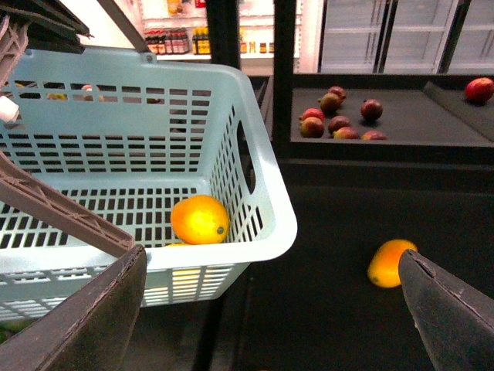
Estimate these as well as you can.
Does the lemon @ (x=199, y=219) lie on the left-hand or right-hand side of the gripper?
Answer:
left
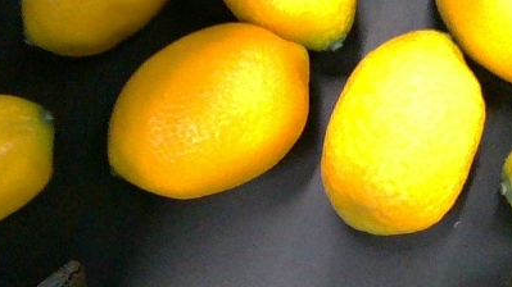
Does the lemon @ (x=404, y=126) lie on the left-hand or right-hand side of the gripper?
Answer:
right
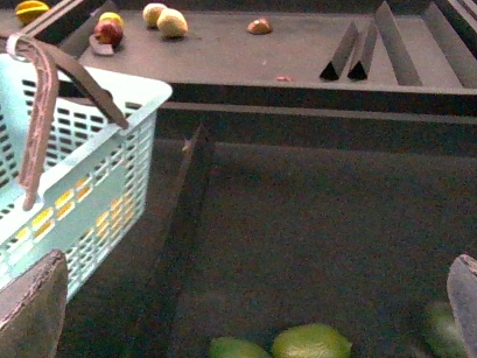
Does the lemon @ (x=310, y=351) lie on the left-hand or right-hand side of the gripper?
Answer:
right
